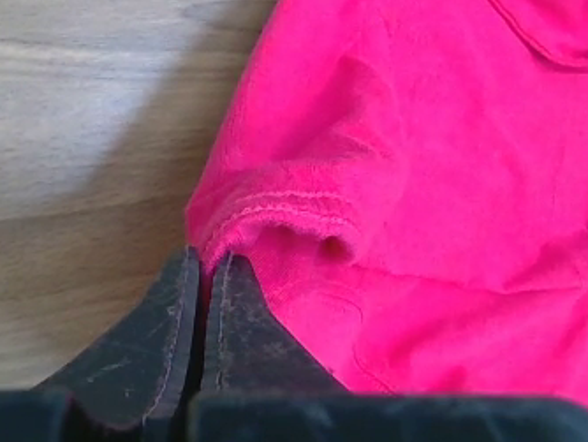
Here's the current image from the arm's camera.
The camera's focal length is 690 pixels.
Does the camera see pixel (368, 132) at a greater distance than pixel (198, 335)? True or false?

true

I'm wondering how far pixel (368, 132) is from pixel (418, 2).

7.4 cm

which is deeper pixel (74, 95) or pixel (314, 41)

pixel (314, 41)

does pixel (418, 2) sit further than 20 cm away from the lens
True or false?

true

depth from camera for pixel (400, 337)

30.0 cm

